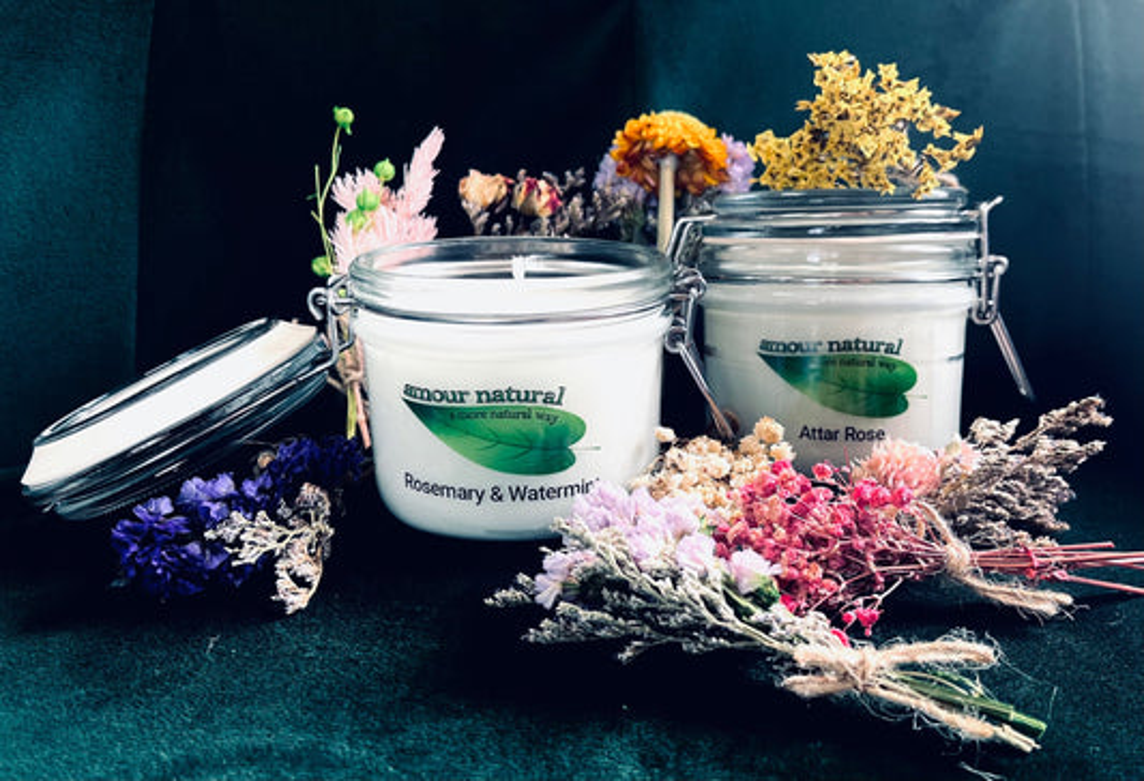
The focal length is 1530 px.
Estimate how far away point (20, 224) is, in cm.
56.5
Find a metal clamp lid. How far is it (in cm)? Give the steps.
Location: (177, 419)
Opposite edges: (26, 496), (335, 340)
Apparent size = sqrt((335 - 26)^2 + (496 - 340)^2) = 346 px
Real size: about 10.6 cm
Depth = focal length * real size / apparent size = 1530 * 10.6 / 346 = 46.9 cm
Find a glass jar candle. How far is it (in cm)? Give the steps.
Location: (846, 314)
Opposite edges: (705, 318), (992, 310)
Apparent size = sqrt((992 - 705)^2 + (318 - 310)^2) = 287 px
Real size: about 9.5 cm
Depth = focal length * real size / apparent size = 1530 * 9.5 / 287 = 50.6 cm
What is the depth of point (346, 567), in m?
0.479
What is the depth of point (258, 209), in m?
0.598
